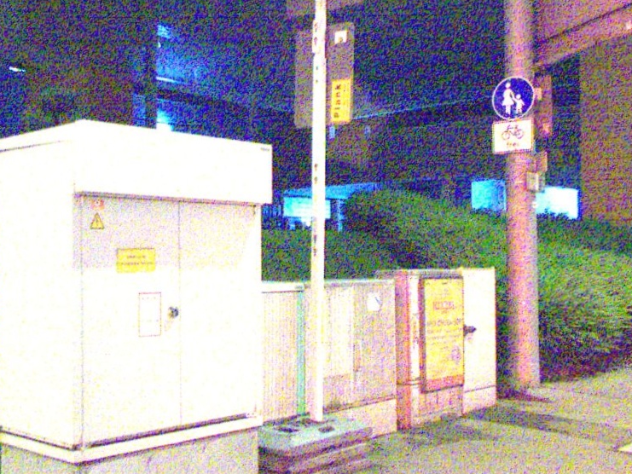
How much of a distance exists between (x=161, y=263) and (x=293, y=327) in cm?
158

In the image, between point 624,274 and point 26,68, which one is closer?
point 624,274

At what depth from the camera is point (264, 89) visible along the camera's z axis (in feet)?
174

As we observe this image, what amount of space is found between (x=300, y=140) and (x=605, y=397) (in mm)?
45682

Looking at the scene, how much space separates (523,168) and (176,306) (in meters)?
51.2

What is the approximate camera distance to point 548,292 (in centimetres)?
974

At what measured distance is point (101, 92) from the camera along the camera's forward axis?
4432 centimetres

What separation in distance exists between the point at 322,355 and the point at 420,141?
42.9 m

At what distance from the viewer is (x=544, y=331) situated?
957cm

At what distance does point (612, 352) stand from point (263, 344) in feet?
24.5

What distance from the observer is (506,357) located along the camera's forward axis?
9331 millimetres

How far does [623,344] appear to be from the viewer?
1166 cm

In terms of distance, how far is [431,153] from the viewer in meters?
47.6

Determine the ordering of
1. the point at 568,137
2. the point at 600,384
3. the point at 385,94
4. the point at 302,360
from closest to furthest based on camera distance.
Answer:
the point at 302,360 → the point at 600,384 → the point at 568,137 → the point at 385,94

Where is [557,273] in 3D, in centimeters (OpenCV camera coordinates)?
(274, 41, 1048)

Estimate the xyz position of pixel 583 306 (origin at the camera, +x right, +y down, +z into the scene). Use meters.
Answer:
(2.82, 0.72, 9.76)

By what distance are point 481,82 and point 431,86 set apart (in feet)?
9.55

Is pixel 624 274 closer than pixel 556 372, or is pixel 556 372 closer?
pixel 556 372

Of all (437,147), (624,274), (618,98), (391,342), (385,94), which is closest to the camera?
(391,342)

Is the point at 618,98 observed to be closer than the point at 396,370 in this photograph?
No

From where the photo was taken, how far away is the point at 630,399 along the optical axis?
816cm

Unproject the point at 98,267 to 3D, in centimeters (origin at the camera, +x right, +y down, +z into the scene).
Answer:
(-102, 14, 385)

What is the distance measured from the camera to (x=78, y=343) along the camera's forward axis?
373 cm
